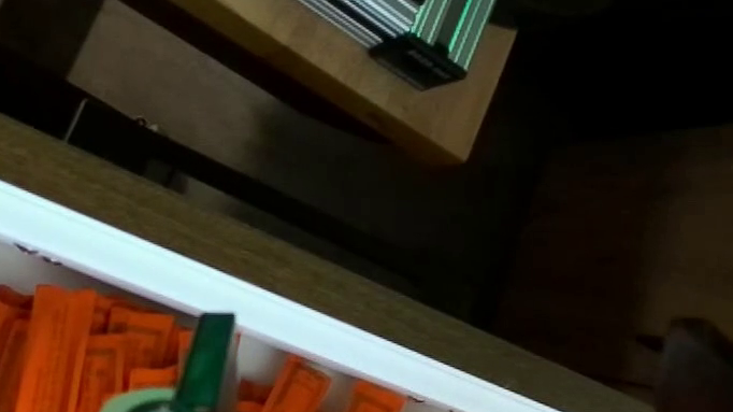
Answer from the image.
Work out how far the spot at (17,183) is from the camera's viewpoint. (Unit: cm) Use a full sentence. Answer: In this image, the depth of the spot at (17,183) is roughly 23.2 centimetres.
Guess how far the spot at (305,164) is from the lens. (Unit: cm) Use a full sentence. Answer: Relative to the camera, the spot at (305,164) sits at a depth of 135.6 centimetres.
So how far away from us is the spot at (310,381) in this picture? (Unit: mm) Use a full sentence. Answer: The spot at (310,381) has a depth from the camera of 412 millimetres.
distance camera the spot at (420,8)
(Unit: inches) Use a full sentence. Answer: The z-distance from the camera to the spot at (420,8) is 15.9 inches.
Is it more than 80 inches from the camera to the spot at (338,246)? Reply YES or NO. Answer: NO
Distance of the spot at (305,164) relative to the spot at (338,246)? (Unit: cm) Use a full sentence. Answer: The real-world distance between the spot at (338,246) and the spot at (305,164) is approximately 15.2 centimetres.
